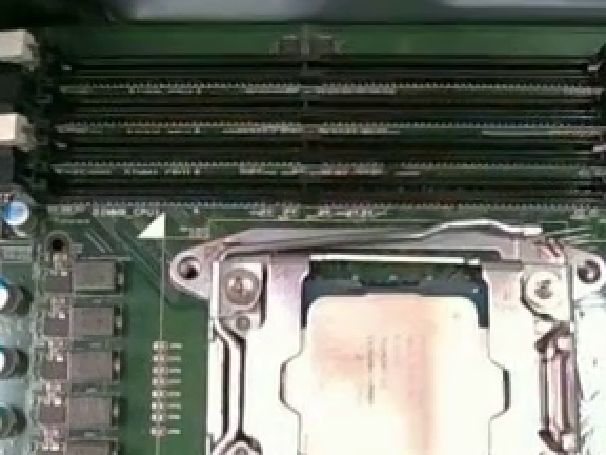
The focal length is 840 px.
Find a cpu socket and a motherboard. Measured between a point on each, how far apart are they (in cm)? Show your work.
Cpu socket: pixel (392, 367), depth ≈ 18.5 cm
Motherboard: pixel (529, 314), depth ≈ 18.8 cm
Gap in the image plane ≈ 3.3 cm
Depth gap = 18.8 - 18.5 = 0.3 cm
Distance = sqrt(gap in the image plane^2 + depth gap^2) = sqrt(3.3^2 + 0.3^2) = 3.3 cm
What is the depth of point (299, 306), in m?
0.190
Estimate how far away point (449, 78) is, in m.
0.203
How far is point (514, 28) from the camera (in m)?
0.205
